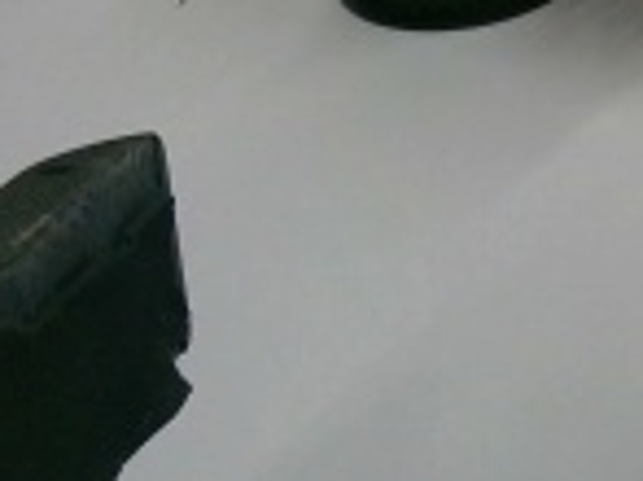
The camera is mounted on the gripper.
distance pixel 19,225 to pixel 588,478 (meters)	0.108
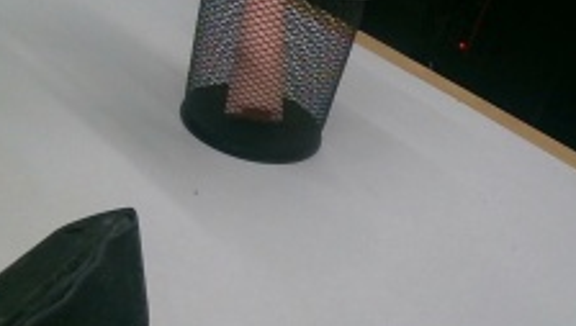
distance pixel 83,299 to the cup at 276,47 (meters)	0.215
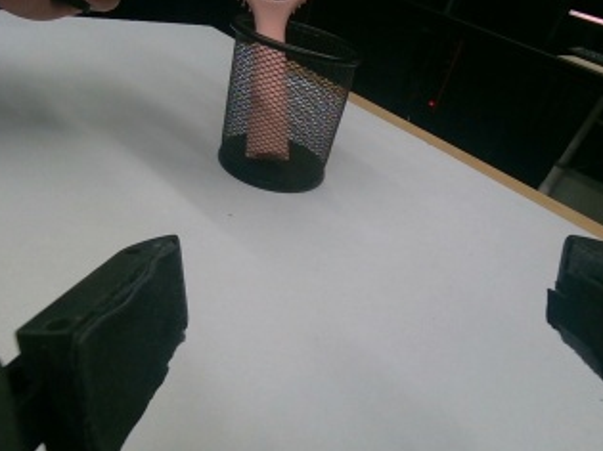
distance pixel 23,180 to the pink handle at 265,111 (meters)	0.143
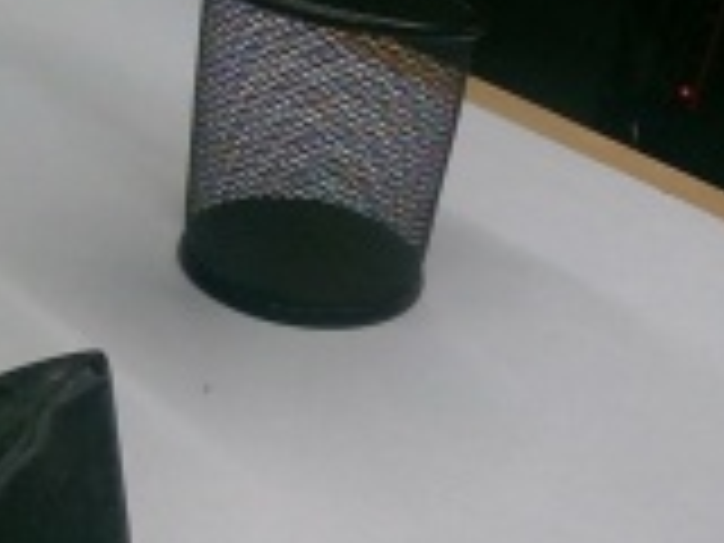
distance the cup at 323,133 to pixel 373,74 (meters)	0.022
